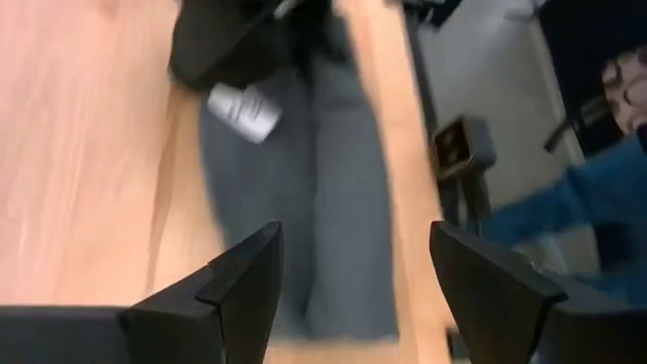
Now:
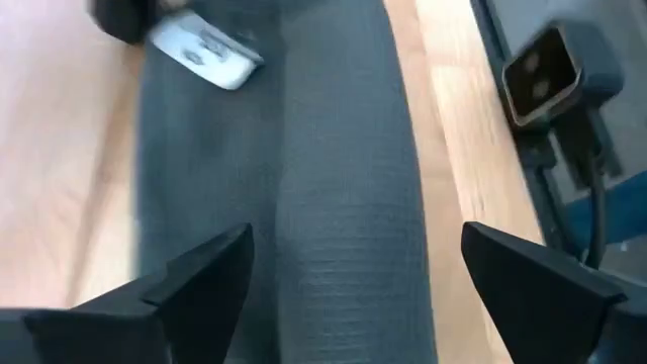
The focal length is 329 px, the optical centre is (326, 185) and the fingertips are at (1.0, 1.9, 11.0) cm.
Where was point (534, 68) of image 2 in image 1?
[449, 142]
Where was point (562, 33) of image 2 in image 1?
[464, 126]
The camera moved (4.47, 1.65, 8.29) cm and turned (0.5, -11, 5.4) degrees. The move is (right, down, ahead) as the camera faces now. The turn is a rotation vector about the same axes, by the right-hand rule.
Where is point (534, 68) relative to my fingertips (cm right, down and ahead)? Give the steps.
Match in image 1: (449, 142)
Lens distortion: small
Corrected for the turn = (449, 142) rotated by (-0.5, 11, -5.4) degrees = (522, 125)
Disparity in y = 125 - 68 = 57 px
Pixels from centre = 125 - 185 = -60 px
Depth = (focal length · move down - pixels from centre · move ahead) / disparity = (329 · 1.65 - (-60) · 8.29) / 57 = (542.85 - (-497.4)) / 57 = 1040.25 / 57 = 18.2 cm
Right of the camera ≈ 11.7 cm
Down from the camera ≈ -6.6 cm
From the fingertips = (right, down, depth) - fingertips = (11.7, -6.6, 18.2) - (1.0, 1.9, 11.0) = (10.7, -8.5, 7.2) cm
Would closing now pinch that exact spot? no
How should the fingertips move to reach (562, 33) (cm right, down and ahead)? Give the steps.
Match in image 1: (464, 126)
Lens distortion: small
Corrected for the turn = (464, 126) rotated by (-0.5, 11, -5.4) degrees = (538, 106)
Disparity in y = 106 - 33 = 73 px
Pixels from centre = 106 - 185 = -79 px
Depth = (focal length · move down - pixels from centre · move ahead) / disparity = (329 · 1.65 - (-79) · 8.29) / 73 = (542.85 - (-654.91)) / 73 = 1197.76 / 73 = 16.4 cm
Right of the camera ≈ 12.0 cm
Down from the camera ≈ -7.7 cm
From the fingertips = (right, down, depth) - fingertips = (12.0, -7.7, 16.4) - (1.0, 1.9, 11.0) = (11.0, -9.6, 5.4) cm
Would closing now pinch that exact spot? no
